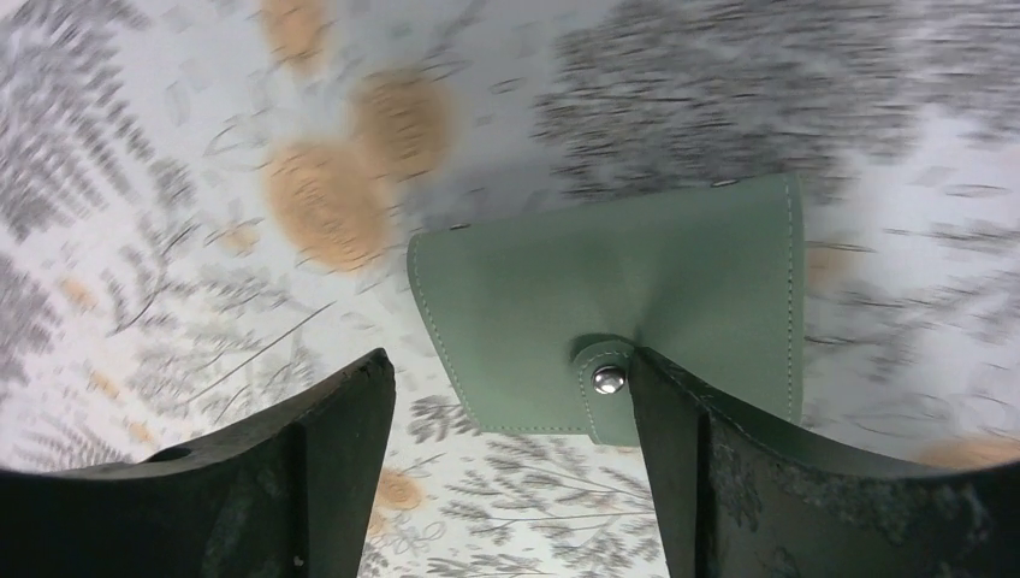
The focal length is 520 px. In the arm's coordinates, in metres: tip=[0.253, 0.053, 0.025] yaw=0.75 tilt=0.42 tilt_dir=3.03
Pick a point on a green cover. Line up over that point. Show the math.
Green cover: at (664, 271)
Going straight down, the gripper lands at: (521, 338)
Error right in the image ≈ 0.039 m
Error up in the image ≈ 0.028 m
Image right, in the arm's axes = (cos(yaw), sin(yaw)) = (cos(0.75), sin(0.75)) = (0.732, 0.682)
Image up, in the arm's axes = (-sin(yaw), cos(yaw)) = (-0.682, 0.732)
Move = error right × image right + error up × image up = 0.039 × (0.732, 0.682) + 0.028 × (-0.682, 0.732) = (0.009, 0.047) m
New position = tip + move = (0.253, 0.053) + (0.009, 0.047) = (0.262, 0.100) m
Length of the move = √(0.009² + 0.047²) = 0.048 m
Lined up to begin with (within 0.02 m)? 0.048 ≥ 0.02, so no
